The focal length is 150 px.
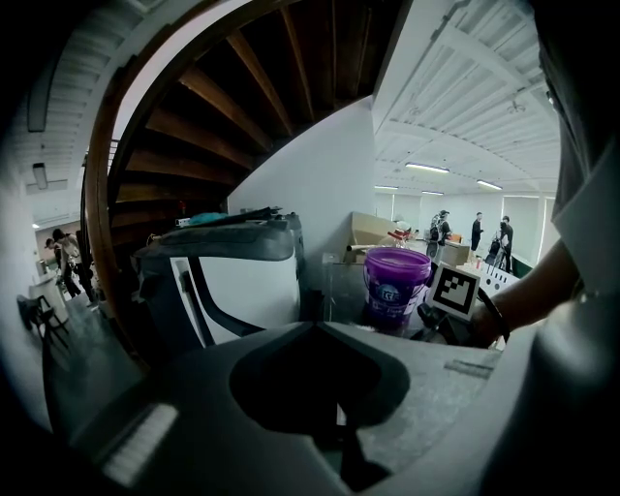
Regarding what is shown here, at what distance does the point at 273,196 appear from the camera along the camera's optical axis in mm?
1548

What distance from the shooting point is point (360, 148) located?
1349 millimetres

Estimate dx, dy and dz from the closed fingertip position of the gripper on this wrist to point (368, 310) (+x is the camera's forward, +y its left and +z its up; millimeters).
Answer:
(256, -148, -112)

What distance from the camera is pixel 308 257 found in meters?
1.72

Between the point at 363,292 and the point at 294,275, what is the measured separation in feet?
0.90

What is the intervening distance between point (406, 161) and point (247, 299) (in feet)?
13.84

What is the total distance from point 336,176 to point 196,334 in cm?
165.4

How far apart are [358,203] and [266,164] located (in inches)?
43.52

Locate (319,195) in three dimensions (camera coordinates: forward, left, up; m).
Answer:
(1.518, -0.089, 0.589)

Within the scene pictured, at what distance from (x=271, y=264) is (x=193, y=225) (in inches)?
15.55

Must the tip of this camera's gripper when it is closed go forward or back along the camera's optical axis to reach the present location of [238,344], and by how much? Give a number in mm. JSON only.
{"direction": "back", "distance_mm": 38}

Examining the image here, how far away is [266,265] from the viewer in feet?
1.39

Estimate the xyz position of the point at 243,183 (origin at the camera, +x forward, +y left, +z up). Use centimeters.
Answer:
(152.1, 77.7, 76.7)

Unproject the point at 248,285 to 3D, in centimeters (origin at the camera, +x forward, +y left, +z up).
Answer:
(41.3, 18.7, -10.6)

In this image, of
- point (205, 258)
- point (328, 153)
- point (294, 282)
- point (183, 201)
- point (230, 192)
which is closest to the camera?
point (205, 258)

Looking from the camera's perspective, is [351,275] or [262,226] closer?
[262,226]

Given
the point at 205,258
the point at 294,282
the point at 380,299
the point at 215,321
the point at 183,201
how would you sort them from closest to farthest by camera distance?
the point at 380,299 < the point at 205,258 < the point at 215,321 < the point at 294,282 < the point at 183,201

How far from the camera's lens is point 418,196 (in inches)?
148.58

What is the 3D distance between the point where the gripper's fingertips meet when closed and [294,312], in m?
0.47

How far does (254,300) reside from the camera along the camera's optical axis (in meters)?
0.43

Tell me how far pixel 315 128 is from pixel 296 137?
0.22 meters

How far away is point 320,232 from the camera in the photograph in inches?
64.47

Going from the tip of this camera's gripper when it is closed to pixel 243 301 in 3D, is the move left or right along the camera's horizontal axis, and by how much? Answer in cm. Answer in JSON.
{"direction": "left", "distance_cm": 21.6}

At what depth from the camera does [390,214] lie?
4.09 metres

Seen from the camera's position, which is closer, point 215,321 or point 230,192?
point 215,321

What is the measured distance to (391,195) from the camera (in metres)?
3.92
